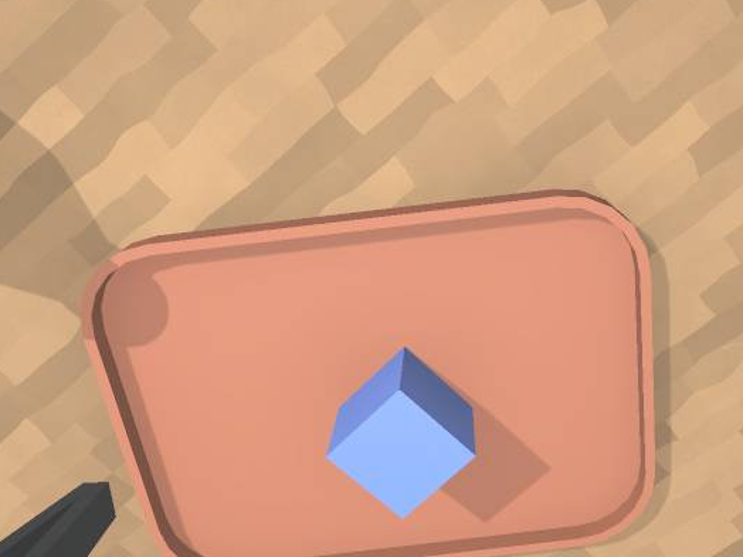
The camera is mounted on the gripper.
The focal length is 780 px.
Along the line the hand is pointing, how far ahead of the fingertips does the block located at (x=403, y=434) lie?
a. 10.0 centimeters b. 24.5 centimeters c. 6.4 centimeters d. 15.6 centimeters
d
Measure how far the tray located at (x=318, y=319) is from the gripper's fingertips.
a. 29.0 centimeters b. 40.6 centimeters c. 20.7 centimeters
c
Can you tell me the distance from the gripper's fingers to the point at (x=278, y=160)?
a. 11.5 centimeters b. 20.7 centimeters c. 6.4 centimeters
b
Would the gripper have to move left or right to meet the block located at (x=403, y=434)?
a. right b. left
b
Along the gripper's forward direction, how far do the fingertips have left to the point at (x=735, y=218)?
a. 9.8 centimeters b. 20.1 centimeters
b
